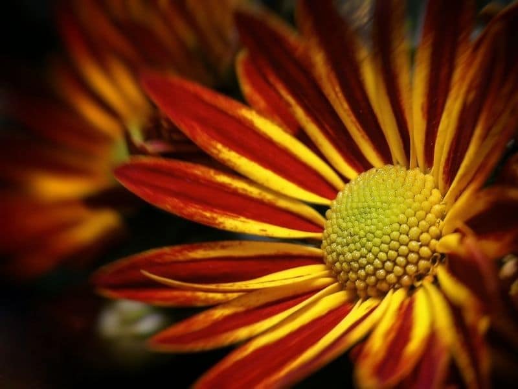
breadth of the red and yellow petal near 199,270 ... 0.7cm
the yellow flower disc measured width ... 1.5cm
the red and yellow petal near 199,270 max extent ... 2.5cm
